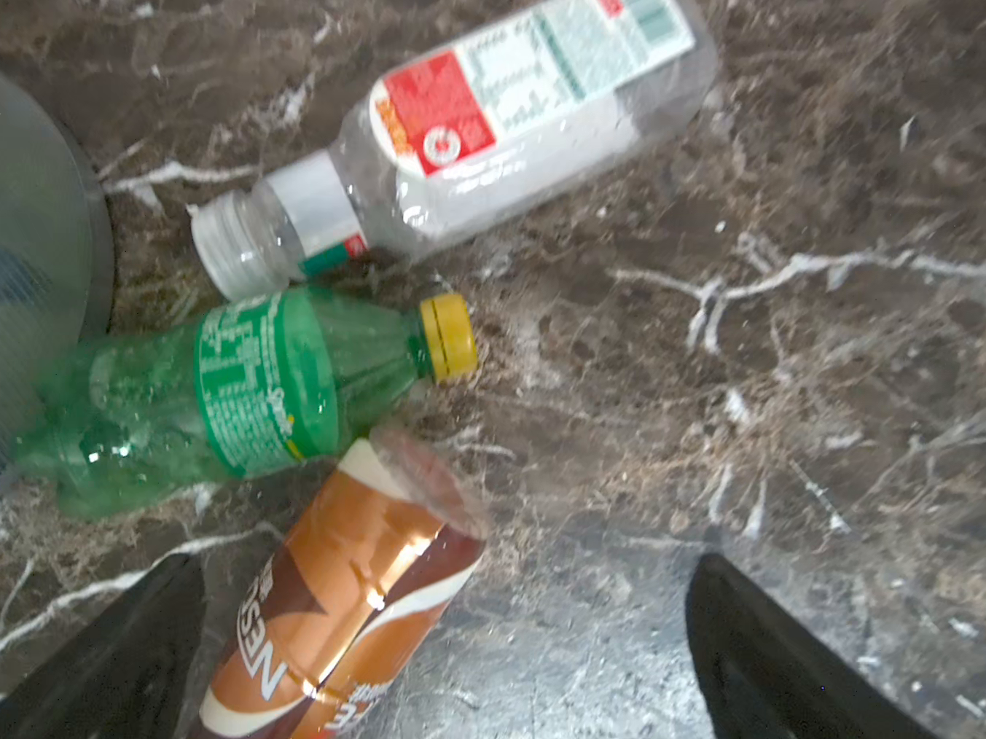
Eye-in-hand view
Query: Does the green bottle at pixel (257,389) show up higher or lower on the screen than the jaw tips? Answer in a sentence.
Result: In the picture, the green bottle at pixel (257,389) appears higher than the jaw tips.
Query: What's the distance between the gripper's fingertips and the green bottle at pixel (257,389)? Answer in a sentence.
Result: The separation between the fingertips and the green bottle at pixel (257,389) measures 9.2 cm.
